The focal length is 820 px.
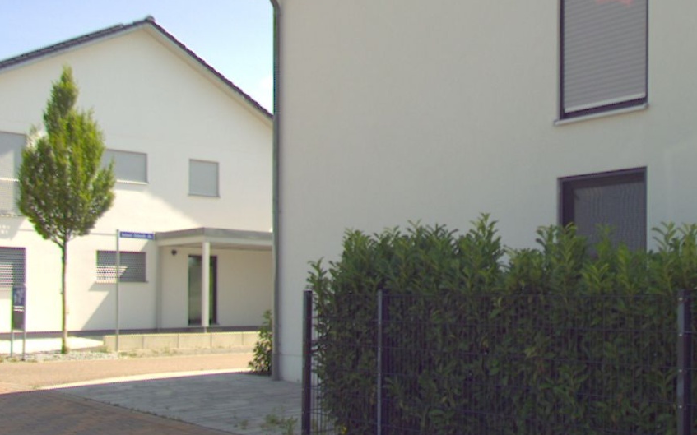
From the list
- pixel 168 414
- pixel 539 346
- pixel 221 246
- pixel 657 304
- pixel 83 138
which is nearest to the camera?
pixel 657 304

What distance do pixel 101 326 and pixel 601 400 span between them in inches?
826

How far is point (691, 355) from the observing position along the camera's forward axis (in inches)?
178

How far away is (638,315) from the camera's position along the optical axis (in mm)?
4986

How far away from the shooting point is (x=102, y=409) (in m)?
9.86

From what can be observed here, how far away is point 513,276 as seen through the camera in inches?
219

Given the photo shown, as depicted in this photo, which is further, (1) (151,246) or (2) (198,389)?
(1) (151,246)

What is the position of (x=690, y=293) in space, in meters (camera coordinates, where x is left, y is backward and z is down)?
(-1.99, -4.65, 0.43)

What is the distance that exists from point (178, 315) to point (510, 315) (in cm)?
2107

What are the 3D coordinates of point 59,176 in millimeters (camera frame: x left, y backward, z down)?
(6359, -18690, -852)

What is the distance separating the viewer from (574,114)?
8653mm

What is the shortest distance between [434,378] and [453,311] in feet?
1.78

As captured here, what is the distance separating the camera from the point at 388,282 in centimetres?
670

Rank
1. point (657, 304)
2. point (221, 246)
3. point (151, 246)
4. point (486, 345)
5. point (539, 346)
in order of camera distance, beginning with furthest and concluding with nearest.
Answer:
1. point (151, 246)
2. point (221, 246)
3. point (486, 345)
4. point (539, 346)
5. point (657, 304)

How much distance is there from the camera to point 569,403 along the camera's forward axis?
509cm

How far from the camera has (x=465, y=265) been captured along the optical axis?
6.03 meters

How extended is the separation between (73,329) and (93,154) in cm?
657

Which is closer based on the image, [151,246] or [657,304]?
[657,304]

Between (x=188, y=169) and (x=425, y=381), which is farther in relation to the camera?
(x=188, y=169)

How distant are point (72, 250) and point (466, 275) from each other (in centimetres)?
1979

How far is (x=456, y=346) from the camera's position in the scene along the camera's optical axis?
5839mm

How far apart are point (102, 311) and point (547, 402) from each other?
67.9 ft

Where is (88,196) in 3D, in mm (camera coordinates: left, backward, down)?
(5977, -19428, -444)
